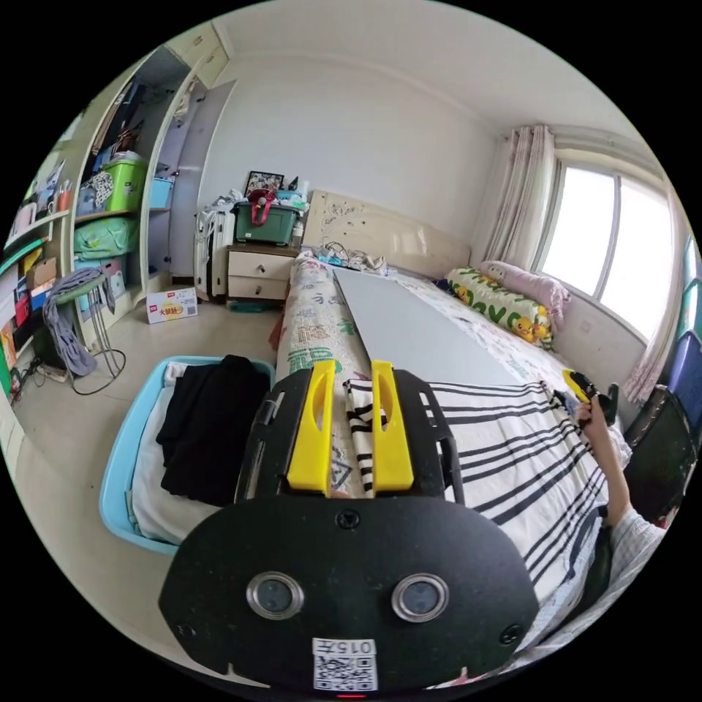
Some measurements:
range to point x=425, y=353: 2.2 feet
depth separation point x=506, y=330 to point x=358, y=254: 2.0 feet
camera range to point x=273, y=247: 6.8 feet
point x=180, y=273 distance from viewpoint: 7.5 feet
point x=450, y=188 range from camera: 8.0 feet
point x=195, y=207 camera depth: 6.0 feet
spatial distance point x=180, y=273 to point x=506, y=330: 14.1 feet
